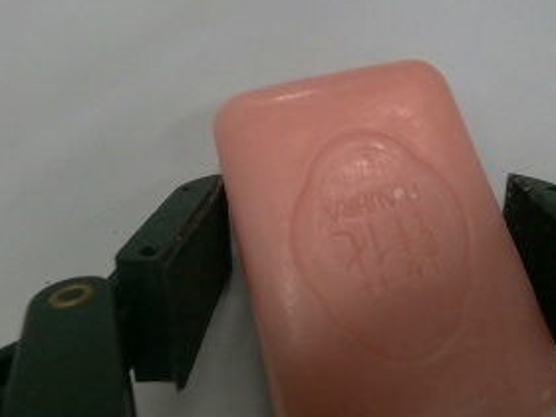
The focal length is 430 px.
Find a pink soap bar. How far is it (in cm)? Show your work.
Pixel: (402, 332)
Edges: (251, 286), (505, 229)
Size in pixels = √((505 - 251)² + (286 - 229)²) = 260 px
True size ≈ 5.0 cm
Distance = focal length × true size / size in pixels = 430 × 5.0 / 260 = 8.3 cm
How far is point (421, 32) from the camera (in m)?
0.13
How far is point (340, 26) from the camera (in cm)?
12.8
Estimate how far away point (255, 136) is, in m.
0.09
